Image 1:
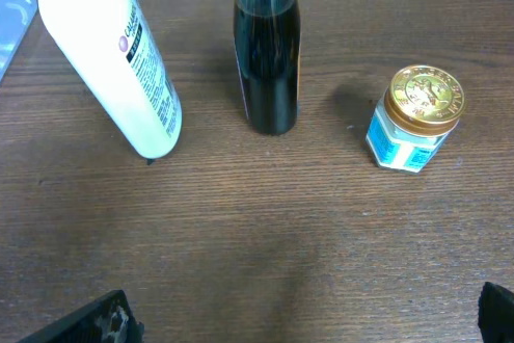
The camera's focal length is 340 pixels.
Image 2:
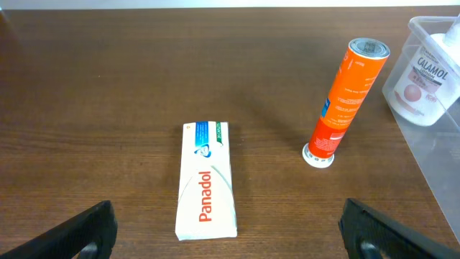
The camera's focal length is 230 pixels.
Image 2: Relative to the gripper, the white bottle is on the right.
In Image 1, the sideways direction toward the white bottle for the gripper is left.
